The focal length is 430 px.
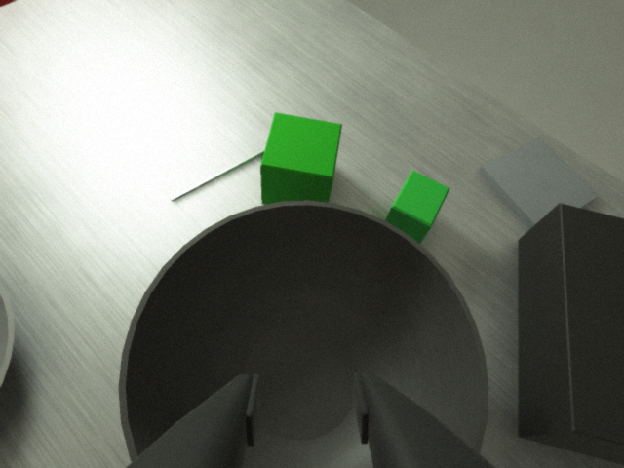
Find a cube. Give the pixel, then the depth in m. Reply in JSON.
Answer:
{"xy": [299, 159], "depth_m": 0.278}

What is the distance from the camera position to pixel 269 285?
10.61 inches

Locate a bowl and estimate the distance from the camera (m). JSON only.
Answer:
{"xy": [301, 332], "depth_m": 0.268}

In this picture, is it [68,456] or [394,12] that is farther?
[394,12]

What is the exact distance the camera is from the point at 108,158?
32.3 cm

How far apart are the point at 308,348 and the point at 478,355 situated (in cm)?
10.1

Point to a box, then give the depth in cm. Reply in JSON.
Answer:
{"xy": [572, 332], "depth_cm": 23.1}

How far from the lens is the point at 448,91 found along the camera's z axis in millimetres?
389

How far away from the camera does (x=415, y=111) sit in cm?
37.3

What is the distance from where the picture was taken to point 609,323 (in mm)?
236

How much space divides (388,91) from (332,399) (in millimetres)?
267

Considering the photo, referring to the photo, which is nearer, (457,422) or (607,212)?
(457,422)

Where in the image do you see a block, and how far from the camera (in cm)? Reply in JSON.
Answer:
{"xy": [417, 206], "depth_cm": 28.2}

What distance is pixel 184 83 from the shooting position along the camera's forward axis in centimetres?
36.6

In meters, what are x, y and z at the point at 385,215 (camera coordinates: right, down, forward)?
(0.055, -0.014, 0.320)

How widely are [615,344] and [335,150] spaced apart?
19.5 centimetres

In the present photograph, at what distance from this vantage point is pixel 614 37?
4.885 feet

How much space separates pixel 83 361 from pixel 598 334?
0.964 ft

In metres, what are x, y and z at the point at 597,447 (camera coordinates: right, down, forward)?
(0.151, 0.112, 0.224)

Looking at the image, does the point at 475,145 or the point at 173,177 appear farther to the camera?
the point at 475,145

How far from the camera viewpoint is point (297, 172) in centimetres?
27.4
